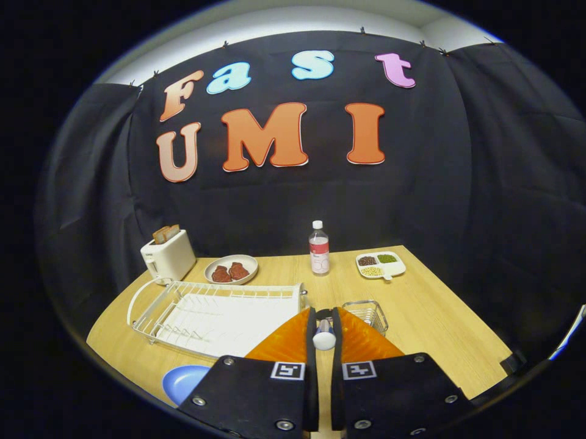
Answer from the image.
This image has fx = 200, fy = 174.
line length the surface at (467, 322) to the surface at (213, 346) ... 0.570 m
the surface at (459, 351) depth estimate ... 0.185 m
white toaster pixel ... (168, 256)
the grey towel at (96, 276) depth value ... grey towel not found
wooden table (x, y) ... (439, 323)
the bowl at (231, 269) depth (from camera) ... 0.649 m
